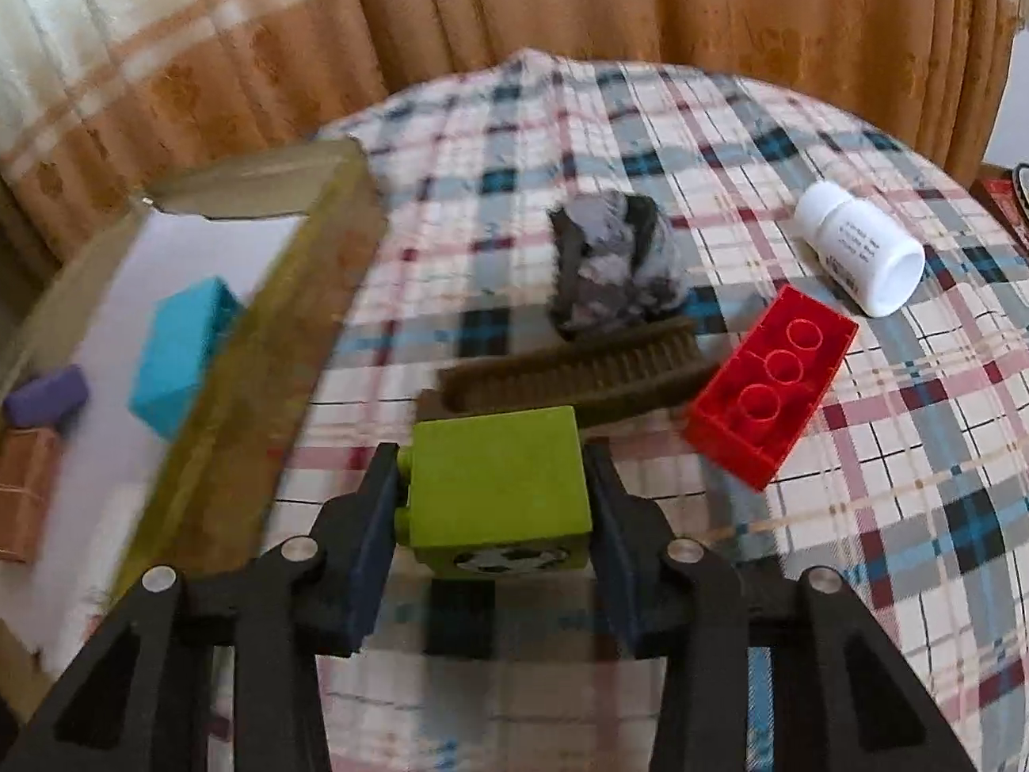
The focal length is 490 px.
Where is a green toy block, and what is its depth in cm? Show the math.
Pixel: (497, 491)
Edges: (407, 505), (585, 485)
Size in the image = √((585 − 407)² + (505 − 485)²) = 179 px
Physical size ≈ 3.7 cm
Depth = focal length × physical size / size in the image = 490 × 3.7 / 179 = 10.1 cm
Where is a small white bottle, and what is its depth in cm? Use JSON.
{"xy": [863, 247], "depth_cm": 13.5}
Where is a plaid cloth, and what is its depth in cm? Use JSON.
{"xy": [889, 472], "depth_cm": 10.9}
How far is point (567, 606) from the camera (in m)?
0.117
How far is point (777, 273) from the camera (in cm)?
17.4
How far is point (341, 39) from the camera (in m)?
0.480
